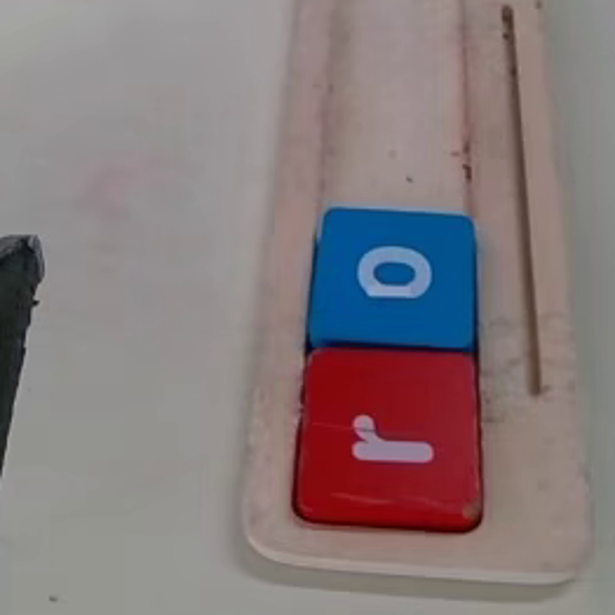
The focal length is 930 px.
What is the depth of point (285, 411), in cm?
16.6
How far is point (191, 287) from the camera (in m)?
0.187
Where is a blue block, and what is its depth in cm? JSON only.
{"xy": [393, 285], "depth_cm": 17.5}
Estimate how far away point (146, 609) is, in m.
0.150
